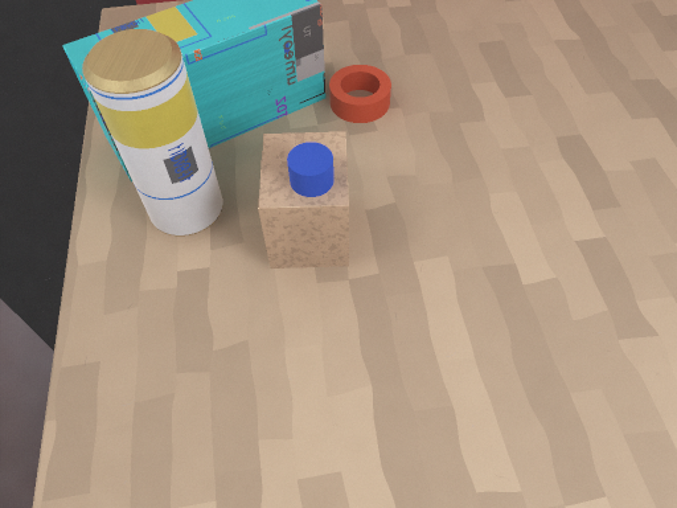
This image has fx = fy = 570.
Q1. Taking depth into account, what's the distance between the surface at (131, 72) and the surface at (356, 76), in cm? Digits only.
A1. 22

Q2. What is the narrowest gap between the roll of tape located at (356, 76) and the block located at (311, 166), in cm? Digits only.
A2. 8

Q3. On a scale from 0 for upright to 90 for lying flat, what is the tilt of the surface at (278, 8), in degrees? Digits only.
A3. 90

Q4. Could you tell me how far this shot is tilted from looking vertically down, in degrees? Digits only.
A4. 34

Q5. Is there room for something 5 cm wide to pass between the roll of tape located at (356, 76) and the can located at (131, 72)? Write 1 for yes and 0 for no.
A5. 1

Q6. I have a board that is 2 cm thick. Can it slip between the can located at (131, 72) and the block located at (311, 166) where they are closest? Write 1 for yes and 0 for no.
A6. 1

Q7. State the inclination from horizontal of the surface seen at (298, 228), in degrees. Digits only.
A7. 90

